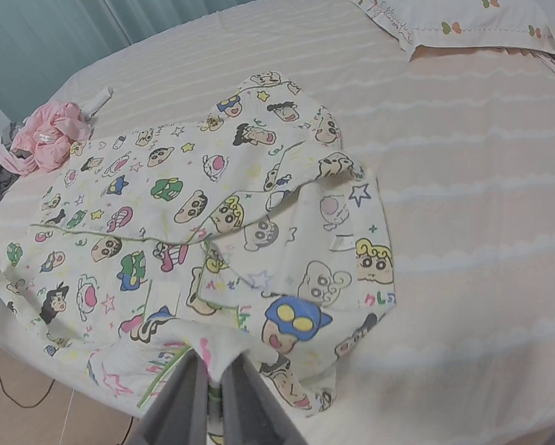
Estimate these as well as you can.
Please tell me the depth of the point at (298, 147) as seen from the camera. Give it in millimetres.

309 mm.

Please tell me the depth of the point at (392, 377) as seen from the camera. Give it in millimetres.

187 mm.

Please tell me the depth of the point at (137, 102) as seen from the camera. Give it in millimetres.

565 mm.

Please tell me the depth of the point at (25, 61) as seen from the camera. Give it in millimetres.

1166 mm.

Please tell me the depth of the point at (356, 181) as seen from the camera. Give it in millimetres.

287 mm.

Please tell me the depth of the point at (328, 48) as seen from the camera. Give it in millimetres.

499 mm.

